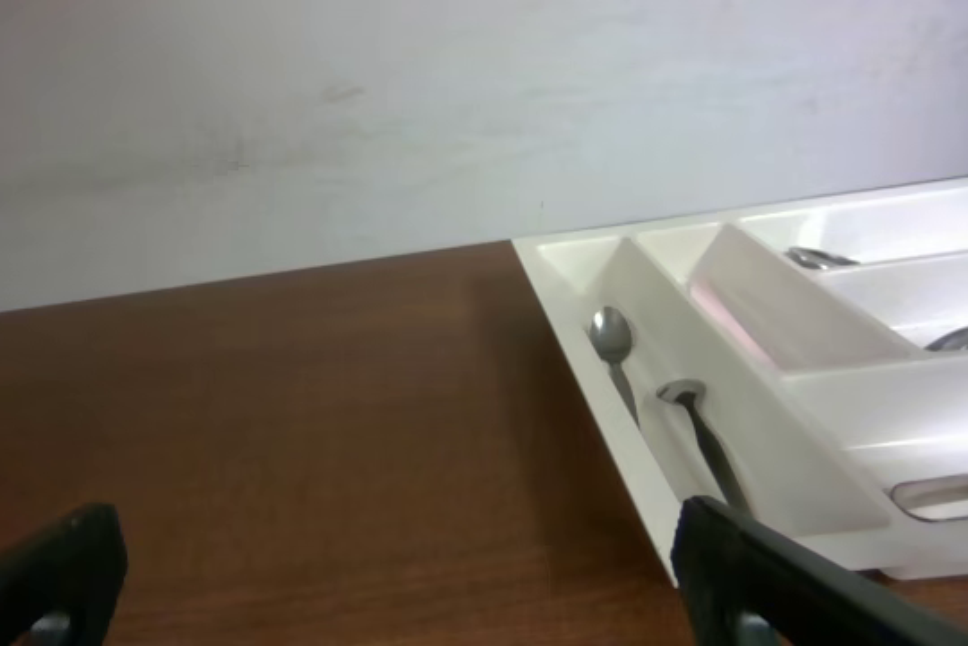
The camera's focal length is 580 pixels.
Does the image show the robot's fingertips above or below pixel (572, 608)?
above

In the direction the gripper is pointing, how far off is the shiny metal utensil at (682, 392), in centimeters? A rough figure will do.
23

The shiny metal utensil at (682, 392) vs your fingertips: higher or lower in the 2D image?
higher

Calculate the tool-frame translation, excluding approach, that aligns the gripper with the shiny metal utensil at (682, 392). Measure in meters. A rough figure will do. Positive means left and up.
-0.17, -0.12

